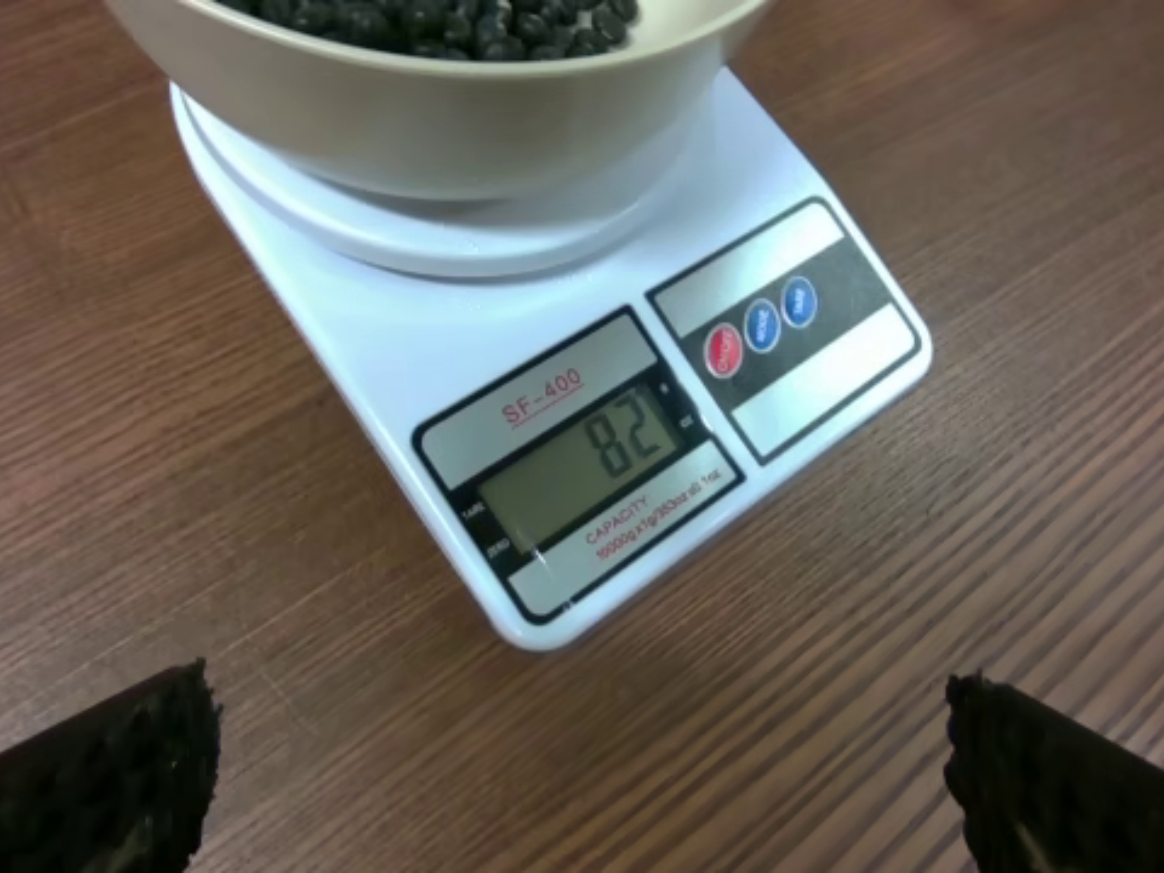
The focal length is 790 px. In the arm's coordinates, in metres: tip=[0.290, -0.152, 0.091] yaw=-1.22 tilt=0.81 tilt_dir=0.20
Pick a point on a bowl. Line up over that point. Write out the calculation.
Bowl: pixel (423, 129)
Going straight down, the gripper lands at: (526, 718)
Error right in the picture ≈ -0.029 m
Error up in the picture ≈ 0.098 m
Picture right, in the arm's axes = (cos(yaw), sin(yaw)) = (cos(-1.22), sin(-1.22)) = (0.344, -0.939)
Picture up, in the arm's axes = (-sin(yaw), cos(yaw)) = (0.939, 0.344)
Move = error right × picture right + error up × picture up = -0.029 × (0.344, -0.939) + 0.098 × (0.939, 0.344) = (0.082, 0.061) m
Goal = tip + move = (0.290, -0.152) + (0.082, 0.061) = (0.372, -0.091) m
Length of the move = √(0.082² + 0.061²) = 0.102 m
Lined up before moving (within 0.02 m)? 0.102 ≥ 0.02, so no
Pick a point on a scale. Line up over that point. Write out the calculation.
Scale: pixel (607, 347)
Going straight down, the gripper lands at: (526, 718)
Error right in the picture ≈ 0.015 m
Error up in the picture ≈ 0.091 m
Picture right, in the arm's axes = (cos(yaw), sin(yaw)) = (cos(-1.22), sin(-1.22)) = (0.344, -0.939)
Picture up, in the arm's axes = (-sin(yaw), cos(yaw)) = (0.939, 0.344)
Move = error right × picture right + error up × picture up = 0.015 × (0.344, -0.939) + 0.091 × (0.939, 0.344) = (0.091, 0.017) m
Goal = tip + move = (0.290, -0.152) + (0.091, 0.017) = (0.381, -0.135) m
Length of the move = √(0.091² + 0.017²) = 0.093 m
Lined up before moving (within 0.02 m)? 0.093 ≥ 0.02, so no
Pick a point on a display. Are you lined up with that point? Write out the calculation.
Display: pixel (617, 440)
Going straight down, the gripper lands at: (526, 718)
Error right in the picture ≈ 0.019 m
Error up in the picture ≈ 0.067 m
Picture right, in the arm's axes = (cos(yaw), sin(yaw)) = (cos(-1.22), sin(-1.22)) = (0.344, -0.939)
Picture up, in the arm's axes = (-sin(yaw), cos(yaw)) = (0.939, 0.344)
Move = error right × picture right + error up × picture up = 0.019 × (0.344, -0.939) + 0.067 × (0.939, 0.344) = (0.069, 0.005) m
Goal = tip + move = (0.290, -0.152) + (0.069, 0.005) = (0.359, -0.147) m
Length of the move = √(0.069² + 0.005²) = 0.069 m
Lined up (within 0.02 m)? 0.069 ≥ 0.02, so no
